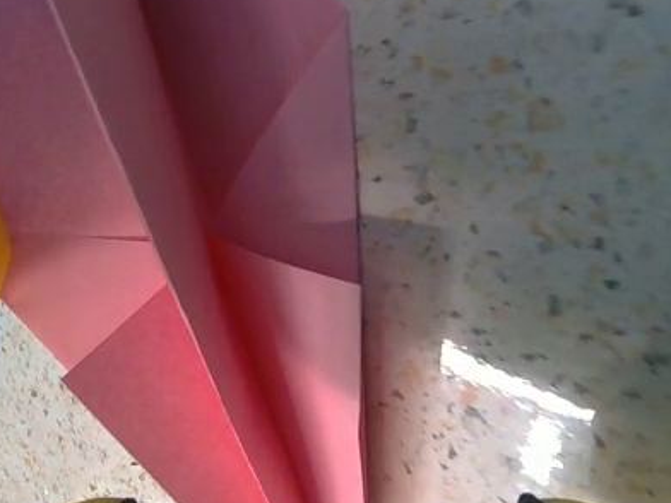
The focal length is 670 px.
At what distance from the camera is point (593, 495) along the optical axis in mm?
100

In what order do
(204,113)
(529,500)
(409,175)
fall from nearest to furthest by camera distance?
1. (529,500)
2. (409,175)
3. (204,113)

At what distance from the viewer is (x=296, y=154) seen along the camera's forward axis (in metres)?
0.121

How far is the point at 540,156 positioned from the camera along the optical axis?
9.6 centimetres

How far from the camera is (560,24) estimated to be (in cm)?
9.0

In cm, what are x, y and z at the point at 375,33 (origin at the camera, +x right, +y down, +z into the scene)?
(0.6, -3.5, 10.8)

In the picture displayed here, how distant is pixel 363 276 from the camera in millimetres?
119

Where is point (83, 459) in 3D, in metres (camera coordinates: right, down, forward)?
(-0.078, 0.065, 0.203)

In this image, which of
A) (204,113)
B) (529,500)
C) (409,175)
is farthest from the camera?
(204,113)

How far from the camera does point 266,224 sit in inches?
5.03

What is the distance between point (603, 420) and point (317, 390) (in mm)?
51

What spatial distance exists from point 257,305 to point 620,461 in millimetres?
69

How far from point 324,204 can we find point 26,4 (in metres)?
0.069

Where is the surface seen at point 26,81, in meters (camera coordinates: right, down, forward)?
(-0.060, -0.033, 0.129)

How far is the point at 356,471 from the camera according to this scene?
12.5cm

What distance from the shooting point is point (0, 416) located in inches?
9.35

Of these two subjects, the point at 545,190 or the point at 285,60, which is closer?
the point at 545,190

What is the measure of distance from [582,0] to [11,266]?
11.5 cm

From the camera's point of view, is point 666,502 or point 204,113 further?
point 204,113

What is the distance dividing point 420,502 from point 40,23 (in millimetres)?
115

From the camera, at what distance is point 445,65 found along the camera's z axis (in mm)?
102

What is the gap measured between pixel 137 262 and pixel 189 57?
4.3 cm
